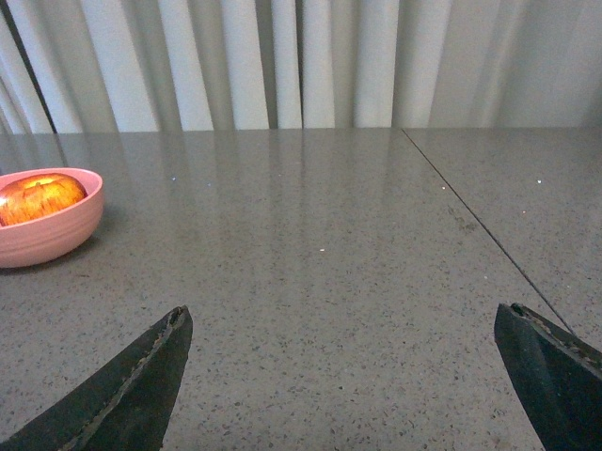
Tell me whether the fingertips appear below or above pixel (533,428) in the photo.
above

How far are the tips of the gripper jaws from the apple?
34.0 cm

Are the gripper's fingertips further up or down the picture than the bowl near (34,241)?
down

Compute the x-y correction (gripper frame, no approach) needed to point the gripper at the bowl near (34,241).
22.7 cm left, 9.1 cm down

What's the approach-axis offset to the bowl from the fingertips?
18.2 cm

